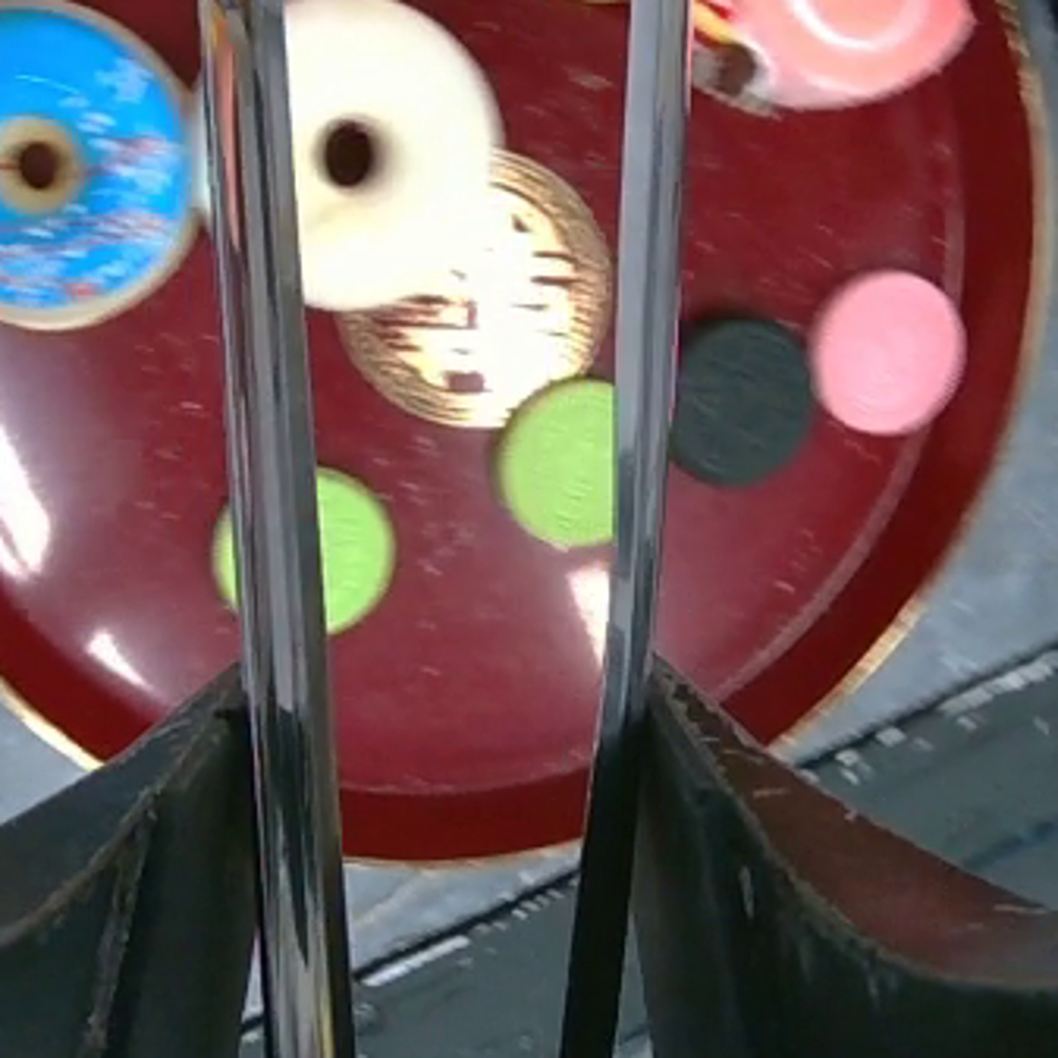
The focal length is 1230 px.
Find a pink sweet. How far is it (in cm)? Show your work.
Location: (886, 334)
Edges: (886, 271), (886, 434)
Apparent size = 434 - 271 = 163 px
Physical size ~ 4.5 cm
Distance = focal length * physical size / apparent size = 1230 * 4.5 / 163 = 34.0 cm
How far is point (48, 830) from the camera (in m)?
0.09
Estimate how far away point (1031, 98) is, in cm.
31.1
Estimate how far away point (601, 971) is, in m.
0.12
